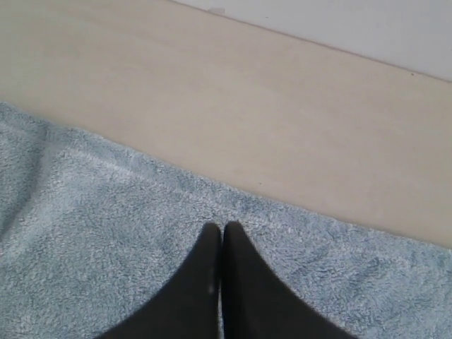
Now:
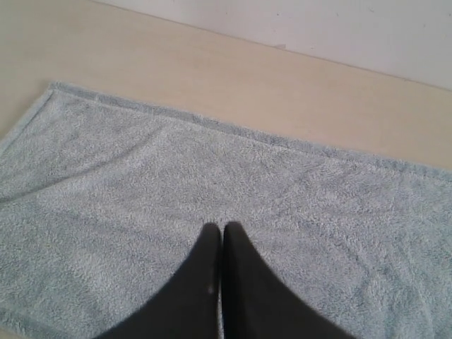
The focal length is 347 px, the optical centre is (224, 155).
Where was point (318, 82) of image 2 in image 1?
[281, 80]
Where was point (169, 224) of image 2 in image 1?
out of view
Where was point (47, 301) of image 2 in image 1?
out of view
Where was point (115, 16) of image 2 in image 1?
out of view
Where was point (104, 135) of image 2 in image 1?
out of view
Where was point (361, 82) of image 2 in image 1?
[349, 77]
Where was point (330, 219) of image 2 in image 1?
out of view
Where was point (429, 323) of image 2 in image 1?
out of view
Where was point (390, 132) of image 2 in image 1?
[392, 178]
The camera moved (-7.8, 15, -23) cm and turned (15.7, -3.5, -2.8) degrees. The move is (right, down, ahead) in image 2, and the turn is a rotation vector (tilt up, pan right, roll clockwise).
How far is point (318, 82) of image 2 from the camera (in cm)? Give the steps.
Match in image 1: (281, 80)
Lens distortion: small
With the camera's turn undone = (281, 80) rotated by (-15.7, 3.5, 2.8) degrees = (303, 179)
Parallax in y = 179 - 82 = 97 px
Pixels from centre = 179 - 155 = 24 px
Depth = (focal length * move down - pixels from centre * move ahead) / parallax = (347 * 15 - 24 * (-23)) / 97 = (5205 - (-552)) / 97 = 5757 / 97 = 59.4 cm
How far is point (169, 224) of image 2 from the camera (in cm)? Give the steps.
Match in image 1: out of view, so can't triangulate
Depth: about 44.0 cm
